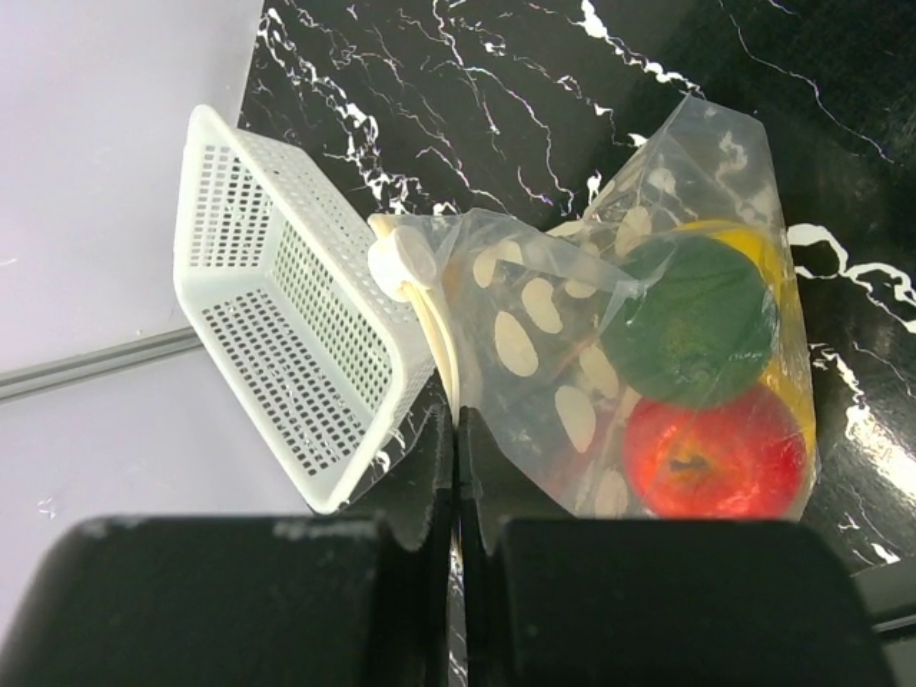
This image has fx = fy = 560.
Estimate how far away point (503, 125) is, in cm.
41.5
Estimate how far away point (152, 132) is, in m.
0.62
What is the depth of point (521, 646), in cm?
3.3
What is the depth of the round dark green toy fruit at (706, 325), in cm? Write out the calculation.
Physical size ≈ 6.4 cm
Edges: (626, 302), (771, 344)
Apparent size = √((771 - 626)² + (344 - 302)²) = 151 px
Distance = focal length × physical size / apparent size = 560 × 6.4 / 151 = 23.7 cm
